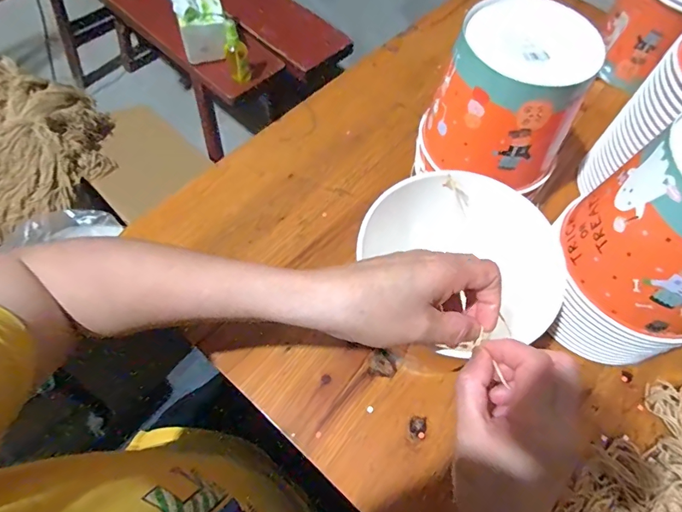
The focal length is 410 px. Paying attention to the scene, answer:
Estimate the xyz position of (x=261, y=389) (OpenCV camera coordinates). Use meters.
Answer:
(-0.076, 0.130, 0.402)

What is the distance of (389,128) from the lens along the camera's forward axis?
1.840 ft

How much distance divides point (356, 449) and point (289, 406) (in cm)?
7.5

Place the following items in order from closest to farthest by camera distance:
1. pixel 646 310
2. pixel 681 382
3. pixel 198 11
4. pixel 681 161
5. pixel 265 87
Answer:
pixel 681 161 → pixel 646 310 → pixel 681 382 → pixel 198 11 → pixel 265 87

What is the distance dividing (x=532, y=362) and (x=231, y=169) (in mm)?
418

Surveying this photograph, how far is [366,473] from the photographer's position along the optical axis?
36.6 cm

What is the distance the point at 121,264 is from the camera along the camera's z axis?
0.957ft

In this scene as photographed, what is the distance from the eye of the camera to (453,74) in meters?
0.38

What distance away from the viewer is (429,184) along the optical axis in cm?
35.8

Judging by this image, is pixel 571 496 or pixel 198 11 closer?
pixel 571 496

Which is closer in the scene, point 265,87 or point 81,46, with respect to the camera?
point 265,87

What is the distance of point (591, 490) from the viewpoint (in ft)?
1.12

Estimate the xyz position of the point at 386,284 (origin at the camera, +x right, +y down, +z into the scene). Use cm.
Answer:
(2.8, 1.7, 23.8)

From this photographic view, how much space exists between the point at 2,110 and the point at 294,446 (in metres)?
0.88

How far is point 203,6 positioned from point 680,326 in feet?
3.15

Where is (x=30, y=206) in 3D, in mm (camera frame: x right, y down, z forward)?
(-553, -89, 778)

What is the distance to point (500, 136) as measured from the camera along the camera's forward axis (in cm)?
38.1

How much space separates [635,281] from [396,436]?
24.7 cm

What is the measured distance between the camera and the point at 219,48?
0.86m

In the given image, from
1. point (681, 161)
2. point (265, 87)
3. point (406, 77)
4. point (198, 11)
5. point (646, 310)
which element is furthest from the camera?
point (265, 87)

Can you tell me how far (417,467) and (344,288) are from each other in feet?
0.74

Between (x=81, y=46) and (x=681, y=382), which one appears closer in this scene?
(x=681, y=382)

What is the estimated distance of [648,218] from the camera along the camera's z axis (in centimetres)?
28.2
